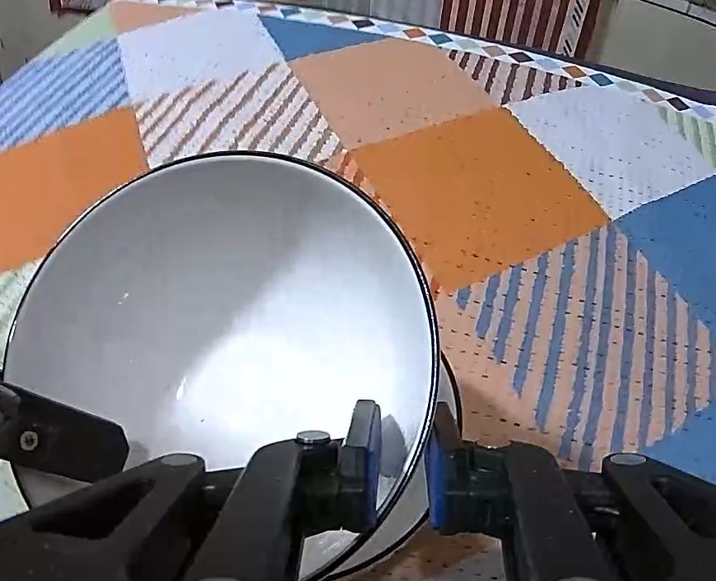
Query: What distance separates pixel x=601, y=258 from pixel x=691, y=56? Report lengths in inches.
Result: 39.0 inches
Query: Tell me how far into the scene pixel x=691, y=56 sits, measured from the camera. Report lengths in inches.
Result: 40.6 inches
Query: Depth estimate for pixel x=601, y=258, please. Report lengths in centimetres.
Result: 32.7 centimetres
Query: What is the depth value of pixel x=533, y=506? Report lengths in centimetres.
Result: 7.6 centimetres
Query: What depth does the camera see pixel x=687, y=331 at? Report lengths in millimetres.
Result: 295 millimetres
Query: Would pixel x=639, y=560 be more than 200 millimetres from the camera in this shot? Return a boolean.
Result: false
